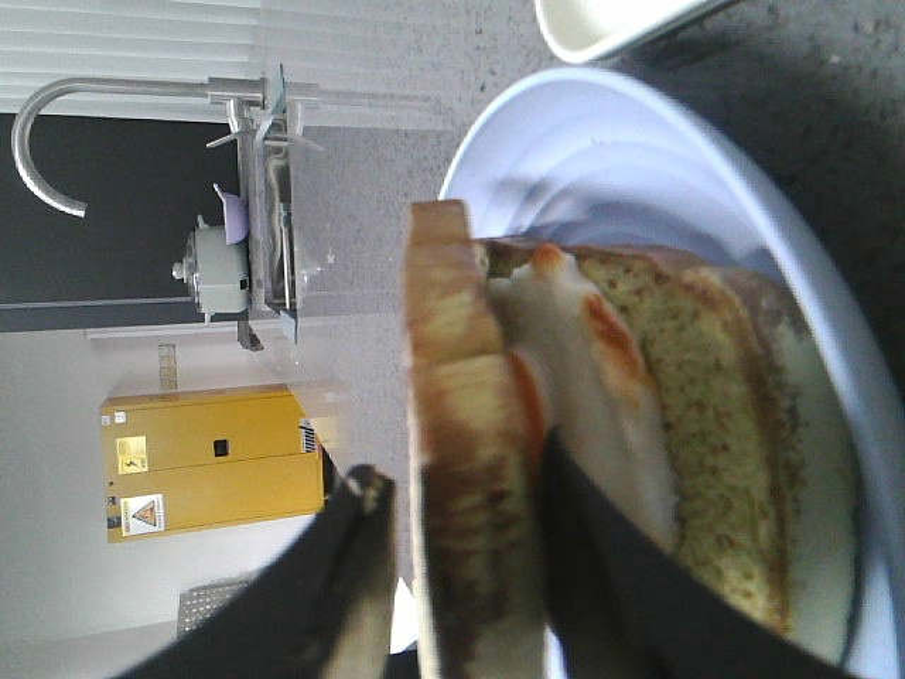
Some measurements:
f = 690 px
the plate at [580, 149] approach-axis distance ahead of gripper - 10.7 centimeters.
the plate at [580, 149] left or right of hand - Right.
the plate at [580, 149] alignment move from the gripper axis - 3.4 centimeters right, 4.7 centimeters up.
